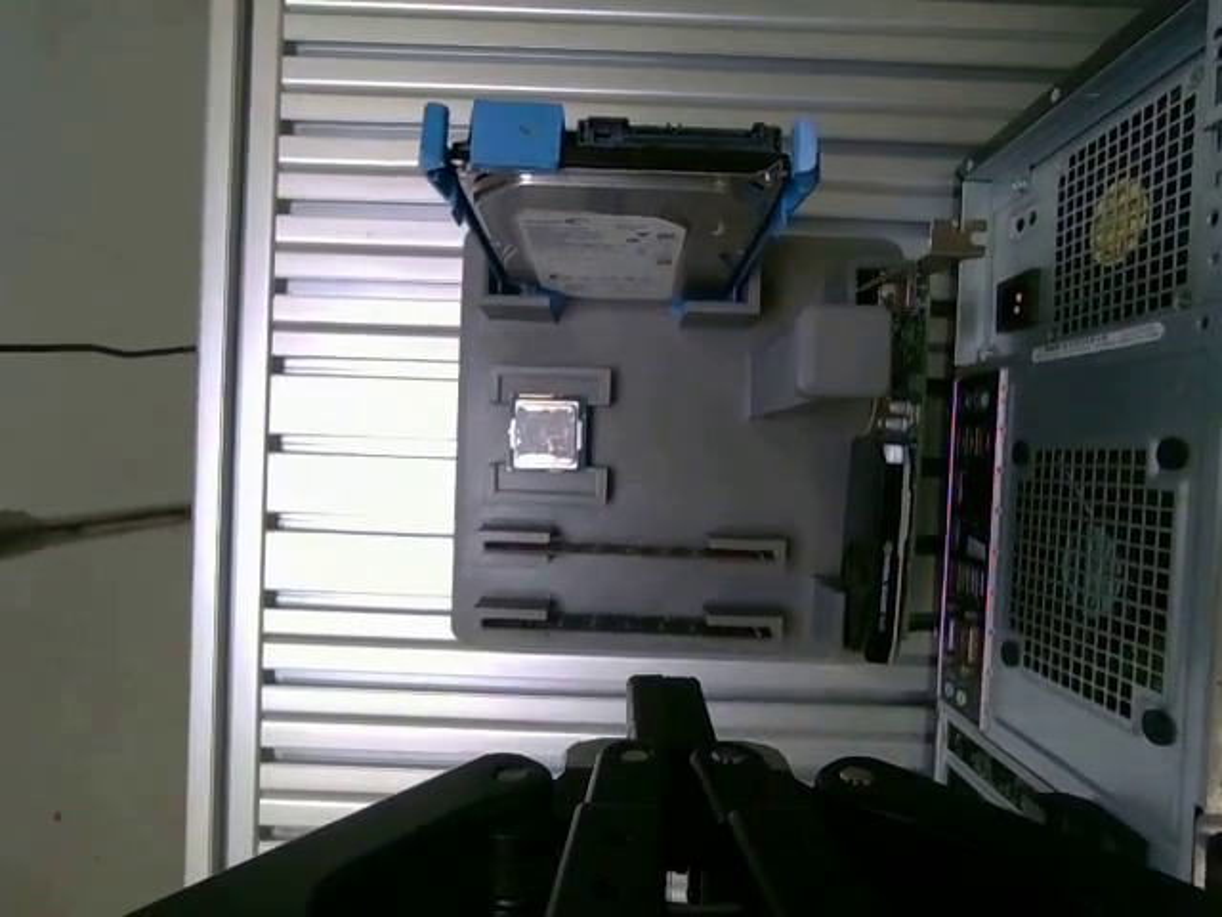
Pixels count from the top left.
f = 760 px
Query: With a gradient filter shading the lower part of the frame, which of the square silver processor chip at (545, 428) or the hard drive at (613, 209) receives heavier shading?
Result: The square silver processor chip.
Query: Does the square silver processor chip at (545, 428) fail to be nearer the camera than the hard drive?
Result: Yes.
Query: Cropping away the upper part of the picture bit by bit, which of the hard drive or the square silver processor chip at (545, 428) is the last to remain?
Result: The square silver processor chip.
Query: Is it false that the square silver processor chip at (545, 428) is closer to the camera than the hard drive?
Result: Yes.
